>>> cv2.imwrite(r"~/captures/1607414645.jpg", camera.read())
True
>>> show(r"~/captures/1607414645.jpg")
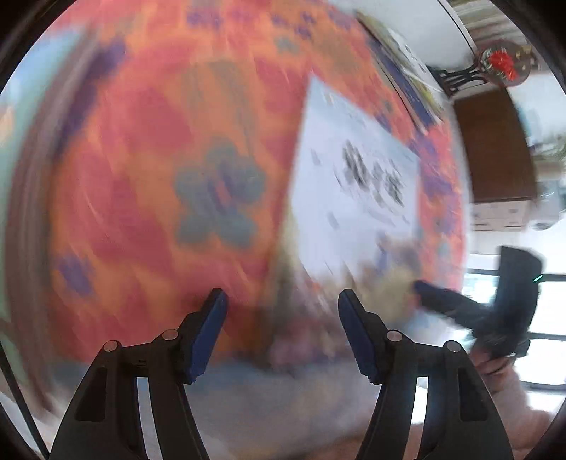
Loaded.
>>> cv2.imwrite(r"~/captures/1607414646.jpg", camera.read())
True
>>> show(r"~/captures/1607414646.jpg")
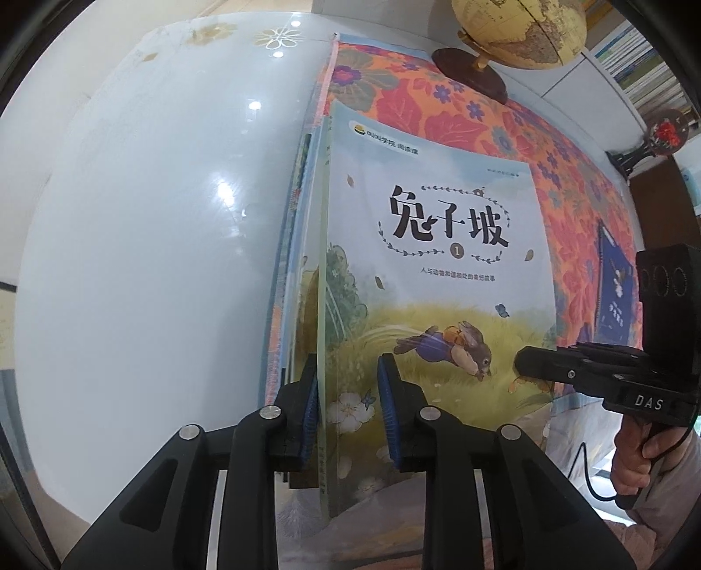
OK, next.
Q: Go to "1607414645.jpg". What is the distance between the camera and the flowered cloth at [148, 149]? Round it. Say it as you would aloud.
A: ten centimetres
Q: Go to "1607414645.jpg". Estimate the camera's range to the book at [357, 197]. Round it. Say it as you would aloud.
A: seventeen centimetres
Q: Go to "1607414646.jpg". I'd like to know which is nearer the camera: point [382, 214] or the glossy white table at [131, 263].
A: point [382, 214]
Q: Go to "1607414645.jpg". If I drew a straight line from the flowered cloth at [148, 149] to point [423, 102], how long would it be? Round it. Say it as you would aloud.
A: forty-one centimetres
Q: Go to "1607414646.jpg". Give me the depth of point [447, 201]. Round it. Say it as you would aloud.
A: sixteen centimetres
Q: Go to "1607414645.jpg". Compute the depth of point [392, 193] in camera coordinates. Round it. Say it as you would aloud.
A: twenty centimetres
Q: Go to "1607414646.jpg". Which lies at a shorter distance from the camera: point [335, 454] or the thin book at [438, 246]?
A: point [335, 454]
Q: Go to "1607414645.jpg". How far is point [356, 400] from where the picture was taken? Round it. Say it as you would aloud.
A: eighteen centimetres
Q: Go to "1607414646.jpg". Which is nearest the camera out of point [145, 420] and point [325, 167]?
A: point [325, 167]
